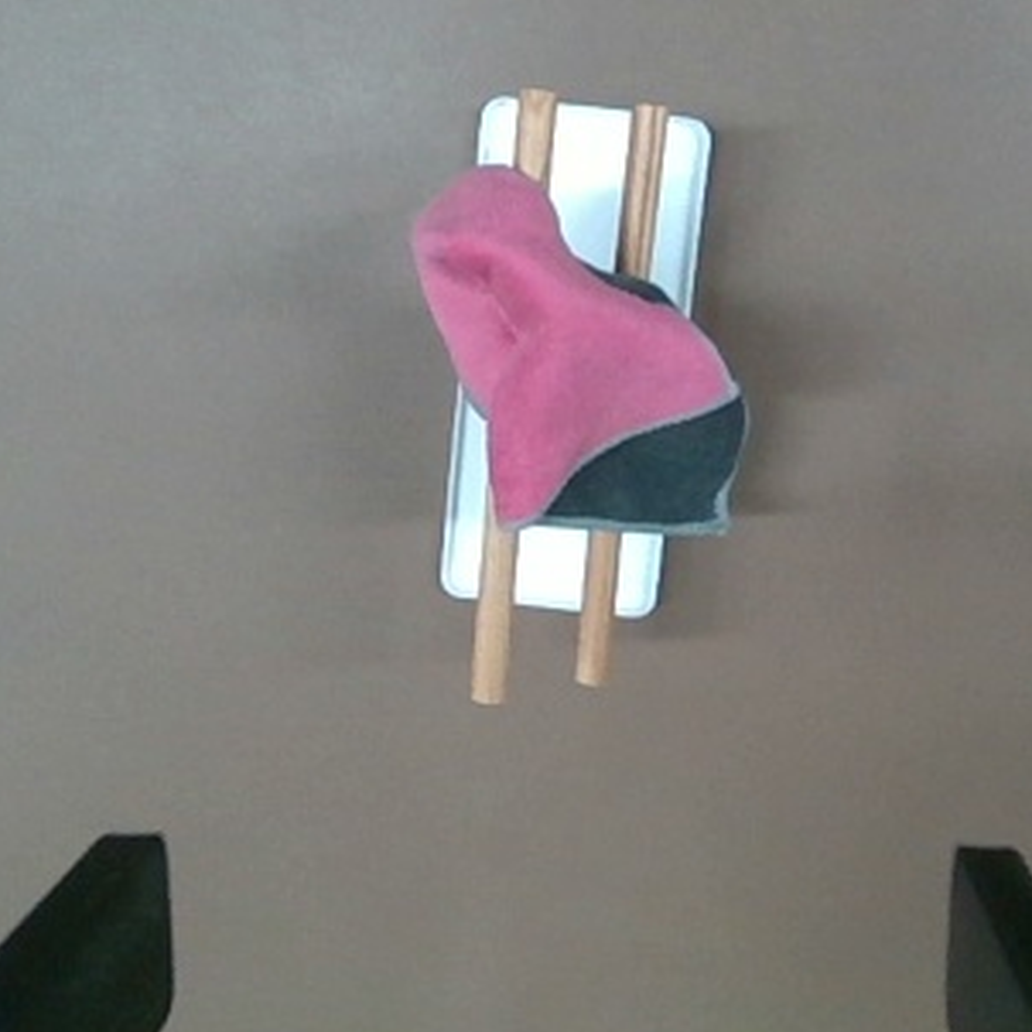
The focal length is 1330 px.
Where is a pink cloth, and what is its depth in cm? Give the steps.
Position in the image: (572, 363)
Edges: (455, 183), (613, 443)
Apparent span = sqrt((613 - 455)^2 + (443 - 183)^2) = 304 px
True span: about 11.1 cm
Distance = focal length * true span / apparent span = 1330 * 11.1 / 304 = 48.6 cm
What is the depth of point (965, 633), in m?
0.66
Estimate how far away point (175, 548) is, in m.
0.66
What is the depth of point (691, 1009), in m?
0.70
